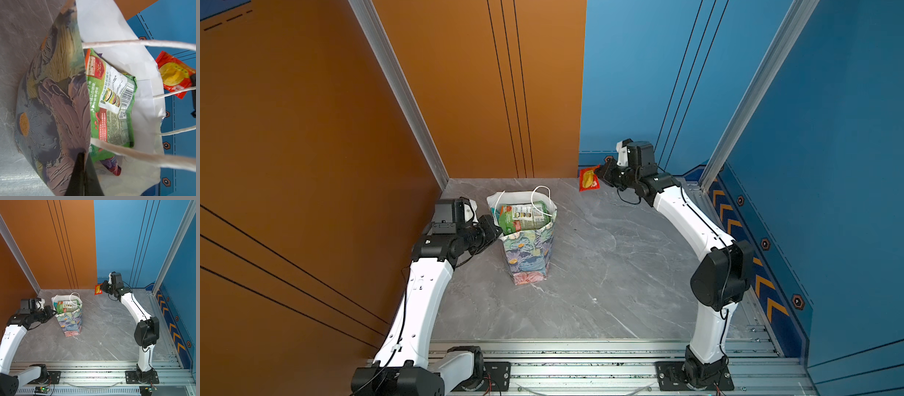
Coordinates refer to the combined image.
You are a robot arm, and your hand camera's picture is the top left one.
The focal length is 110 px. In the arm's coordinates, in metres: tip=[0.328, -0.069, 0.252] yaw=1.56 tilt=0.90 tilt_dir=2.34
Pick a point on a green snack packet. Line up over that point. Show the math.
Green snack packet: pixel (111, 101)
Where the gripper would land: (21, 127)
Error right in the picture ≈ 0.070 m
Error up in the picture ≈ 0.050 m
Picture right, in the arm's axes = (cos(yaw), sin(yaw)) = (cos(1.56), sin(1.56)) = (0.011, 1.000)
Picture up, in the arm's axes = (-sin(yaw), cos(yaw)) = (-1.000, 0.011)
Move = error right · picture right + error up · picture up = 0.070 · (0.011, 1.000) + 0.050 · (-1.000, 0.011) = (-0.049, 0.071) m
Target = tip + move = (0.328, -0.069) + (-0.049, 0.071) = (0.279, 0.002) m
Length of the move = √((-0.049)² + 0.071²) = 0.086 m
Already lined up (within 0.02 m)? 0.086 ≥ 0.02, so no
